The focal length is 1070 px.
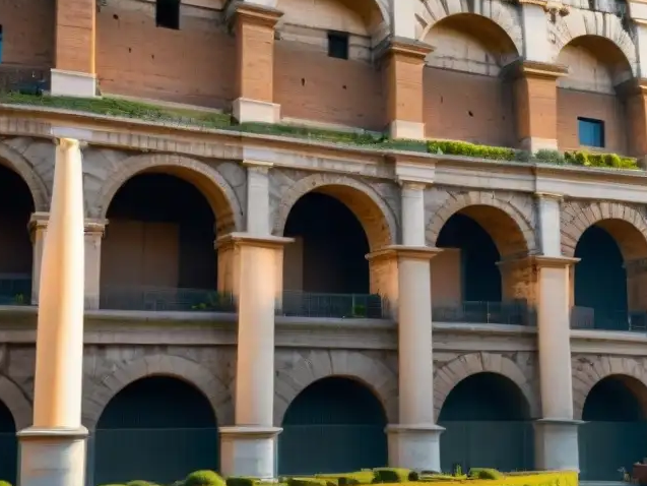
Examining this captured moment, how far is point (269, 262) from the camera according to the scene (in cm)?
2880

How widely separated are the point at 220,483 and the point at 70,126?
11165mm

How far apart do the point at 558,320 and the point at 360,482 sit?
40.6ft

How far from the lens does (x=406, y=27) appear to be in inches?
1290

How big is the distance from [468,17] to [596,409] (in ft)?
45.3

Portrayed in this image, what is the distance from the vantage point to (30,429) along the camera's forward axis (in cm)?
2437

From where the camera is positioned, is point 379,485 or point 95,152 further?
point 95,152

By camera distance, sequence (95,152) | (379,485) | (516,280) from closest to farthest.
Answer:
(379,485)
(95,152)
(516,280)

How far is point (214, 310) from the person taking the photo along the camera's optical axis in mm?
28803

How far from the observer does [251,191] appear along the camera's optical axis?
29.1 metres

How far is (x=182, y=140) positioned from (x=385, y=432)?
1000cm

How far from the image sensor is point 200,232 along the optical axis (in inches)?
1235

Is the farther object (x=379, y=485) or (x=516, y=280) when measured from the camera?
(x=516, y=280)

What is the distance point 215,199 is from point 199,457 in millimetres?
6930

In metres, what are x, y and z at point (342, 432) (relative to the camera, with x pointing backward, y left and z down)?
(-30.77, -0.56, 5.44)

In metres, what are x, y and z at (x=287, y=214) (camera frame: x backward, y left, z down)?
(-30.27, 1.00, -0.82)

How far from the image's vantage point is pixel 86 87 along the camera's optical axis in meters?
28.2

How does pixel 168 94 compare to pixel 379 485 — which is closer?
pixel 379 485

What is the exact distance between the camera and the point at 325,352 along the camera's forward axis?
29.8 m

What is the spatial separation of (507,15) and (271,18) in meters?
8.45

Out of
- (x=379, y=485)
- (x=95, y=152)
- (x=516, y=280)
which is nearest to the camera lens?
(x=379, y=485)

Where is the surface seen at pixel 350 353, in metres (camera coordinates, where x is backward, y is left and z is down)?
(-30.08, -0.77, 3.10)

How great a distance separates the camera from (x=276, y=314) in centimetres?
2930
